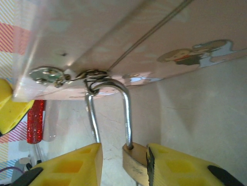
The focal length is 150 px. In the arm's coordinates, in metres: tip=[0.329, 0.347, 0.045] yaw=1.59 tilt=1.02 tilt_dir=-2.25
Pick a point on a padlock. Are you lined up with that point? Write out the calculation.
Padlock: at (135, 163)
Where the gripper would land if it went straight down: (143, 146)
Error right in the image ≈ 0.000 m
Error up in the image ≈ -0.009 m
Image right, in the arm's axes = (cos(yaw), sin(yaw)) = (cos(1.59), sin(1.59)) = (-0.019, 1.000)
Image up, in the arm's axes = (-sin(yaw), cos(yaw)) = (-1.000, -0.019)
Move = error right · image right + error up · image up = 0.000 · (-0.019, 1.000) + (-0.009) · (-1.000, -0.019) = (0.009, 0.000) m
New position = tip + move = (0.329, 0.347) + (0.009, 0.000) = (0.338, 0.347) m
Distance to move = √(0.009² + 0.000²) = 0.009 m
Lined up (within 0.02 m)? 0.009 < 0.02, so yes
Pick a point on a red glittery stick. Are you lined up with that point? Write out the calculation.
Red glittery stick: at (36, 120)
Where the gripper would land if it went straight down: (143, 146)
Error right in the image ≈ -0.400 m
Error up in the image ≈ 0.004 m
Image right, in the arm's axes = (cos(yaw), sin(yaw)) = (cos(1.59), sin(1.59)) = (-0.019, 1.000)
Image up, in the arm's axes = (-sin(yaw), cos(yaw)) = (-1.000, -0.019)
Move = error right · image right + error up · image up = -0.400 · (-0.019, 1.000) + 0.004 · (-1.000, -0.019) = (0.004, -0.400) m
New position = tip + move = (0.329, 0.347) + (0.004, -0.400) = (0.333, -0.053) m
Distance to move = √(0.004² + (-0.400)²) = 0.400 m
Lined up (within 0.02 m)? 0.400 ≥ 0.02, so no
